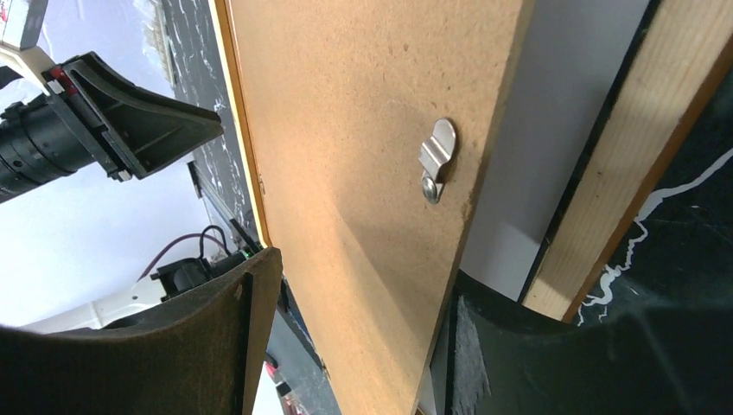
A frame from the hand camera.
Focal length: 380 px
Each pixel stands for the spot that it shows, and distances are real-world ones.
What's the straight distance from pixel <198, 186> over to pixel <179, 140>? 21 inches
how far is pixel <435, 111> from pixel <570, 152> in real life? 3 inches
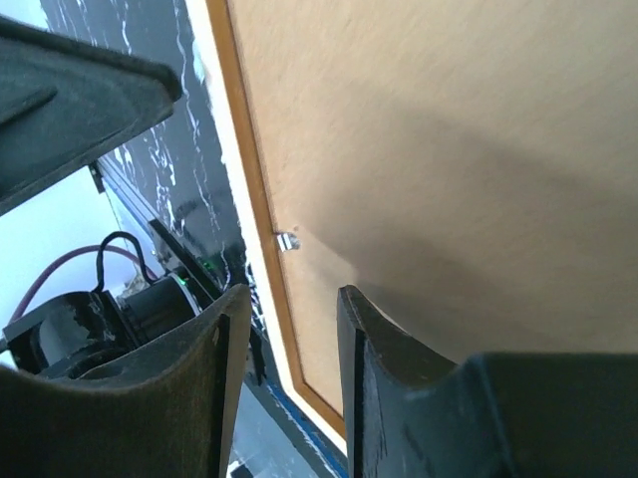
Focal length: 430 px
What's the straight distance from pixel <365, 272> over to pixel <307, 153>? 2 inches
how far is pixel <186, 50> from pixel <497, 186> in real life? 7 inches
